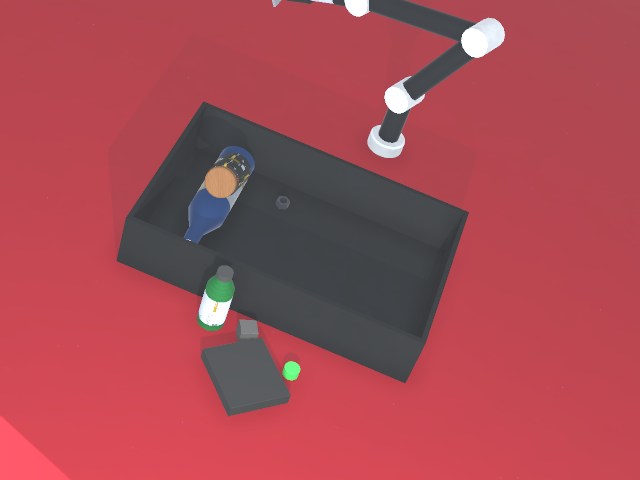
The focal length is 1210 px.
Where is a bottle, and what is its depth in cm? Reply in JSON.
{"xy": [216, 299], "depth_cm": 220.7}
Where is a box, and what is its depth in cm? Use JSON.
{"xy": [245, 376], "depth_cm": 218.4}
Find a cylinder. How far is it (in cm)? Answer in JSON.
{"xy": [291, 370], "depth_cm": 222.8}
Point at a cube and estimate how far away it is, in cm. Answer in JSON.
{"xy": [246, 330], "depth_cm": 224.9}
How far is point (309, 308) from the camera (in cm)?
225.4
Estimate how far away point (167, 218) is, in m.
2.438
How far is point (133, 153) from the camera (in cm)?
254.8
